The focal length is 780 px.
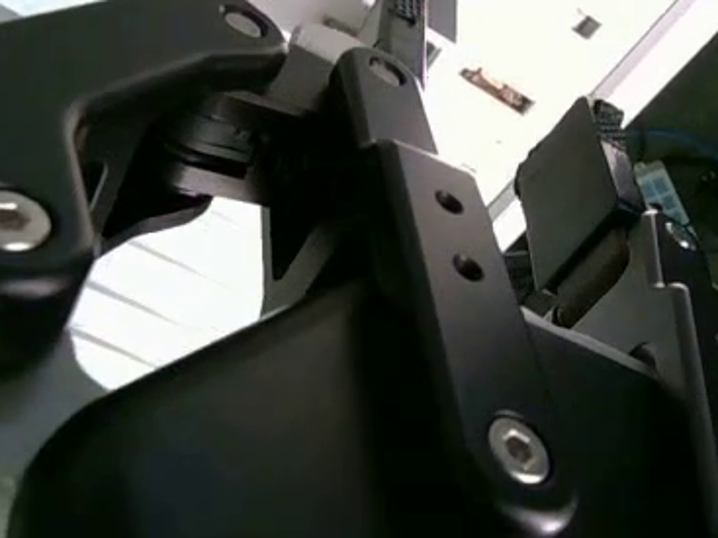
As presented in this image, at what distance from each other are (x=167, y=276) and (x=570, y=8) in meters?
0.229

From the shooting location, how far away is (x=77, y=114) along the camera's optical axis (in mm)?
84

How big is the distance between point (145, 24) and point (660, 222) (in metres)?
0.085

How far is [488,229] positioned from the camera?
9.5 cm

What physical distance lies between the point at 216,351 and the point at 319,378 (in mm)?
10

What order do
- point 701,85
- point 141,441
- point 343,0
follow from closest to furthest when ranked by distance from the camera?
point 141,441 < point 343,0 < point 701,85

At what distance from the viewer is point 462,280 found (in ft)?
0.275

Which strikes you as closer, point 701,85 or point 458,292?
point 458,292

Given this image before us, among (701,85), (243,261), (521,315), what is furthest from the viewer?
(701,85)

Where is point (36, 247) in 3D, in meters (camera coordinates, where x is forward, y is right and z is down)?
(0.068, -0.027, -0.002)

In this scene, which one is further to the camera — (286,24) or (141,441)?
(286,24)

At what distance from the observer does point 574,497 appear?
6.9 centimetres

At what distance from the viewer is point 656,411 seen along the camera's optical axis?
92 millimetres

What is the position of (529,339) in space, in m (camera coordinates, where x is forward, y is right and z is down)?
(0.082, 0.018, 0.008)

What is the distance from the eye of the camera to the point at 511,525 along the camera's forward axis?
0.065 metres

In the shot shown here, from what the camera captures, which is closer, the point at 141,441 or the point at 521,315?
the point at 141,441

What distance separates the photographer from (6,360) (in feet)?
0.229

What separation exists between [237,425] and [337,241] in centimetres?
3.4

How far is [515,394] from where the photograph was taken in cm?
7.5

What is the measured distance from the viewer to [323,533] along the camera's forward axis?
64mm

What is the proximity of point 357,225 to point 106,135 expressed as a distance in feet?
0.101

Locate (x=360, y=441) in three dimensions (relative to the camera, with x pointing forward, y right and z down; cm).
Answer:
(7.2, 0.0, 1.6)
